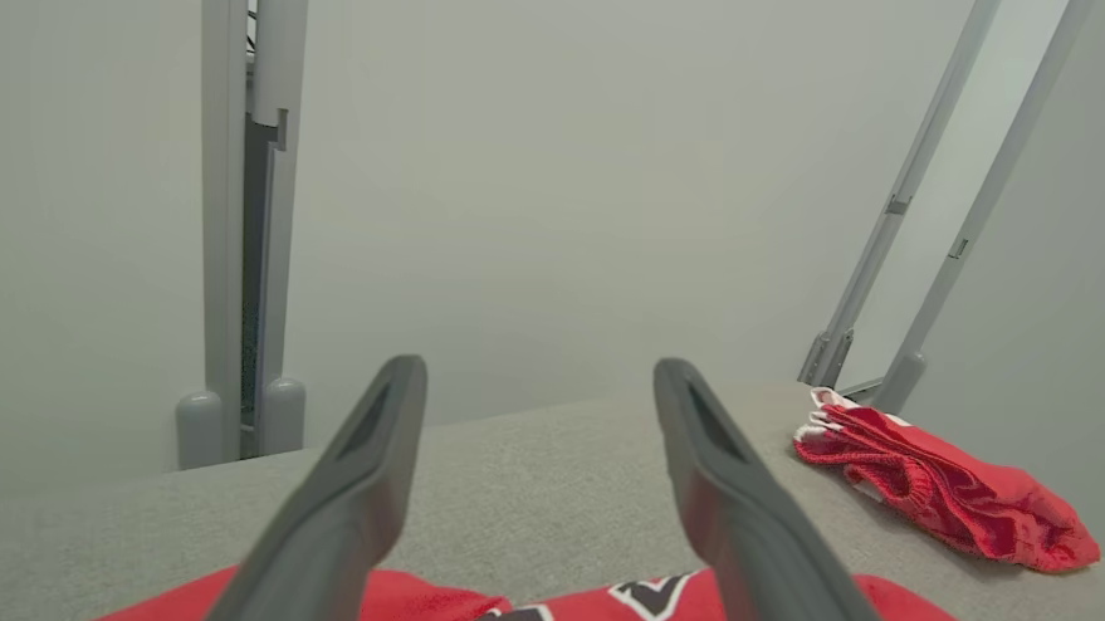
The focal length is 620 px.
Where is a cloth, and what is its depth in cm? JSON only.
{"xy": [953, 490], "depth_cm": 39.6}
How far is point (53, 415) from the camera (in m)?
0.506
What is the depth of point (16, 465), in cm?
50.5
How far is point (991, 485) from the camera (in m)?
0.391
